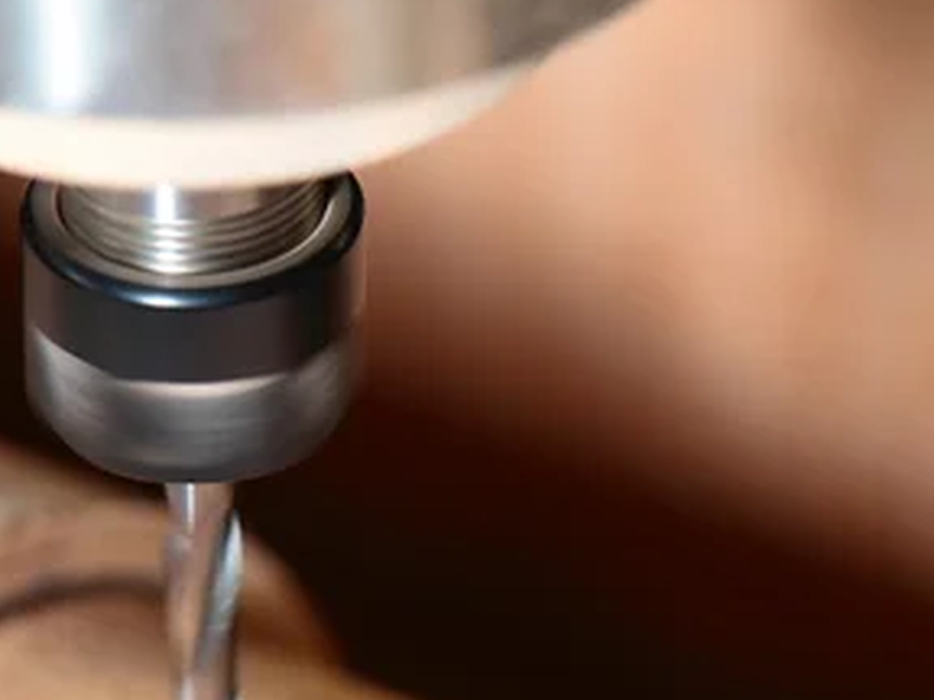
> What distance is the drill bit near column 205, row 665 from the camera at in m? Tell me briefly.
About 0.359 metres from the camera.
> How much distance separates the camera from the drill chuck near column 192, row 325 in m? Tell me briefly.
Roughly 0.314 metres.
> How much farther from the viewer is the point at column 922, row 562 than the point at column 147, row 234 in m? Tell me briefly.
0.132 metres.
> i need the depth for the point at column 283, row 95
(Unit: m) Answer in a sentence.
It's about 0.275 metres away.
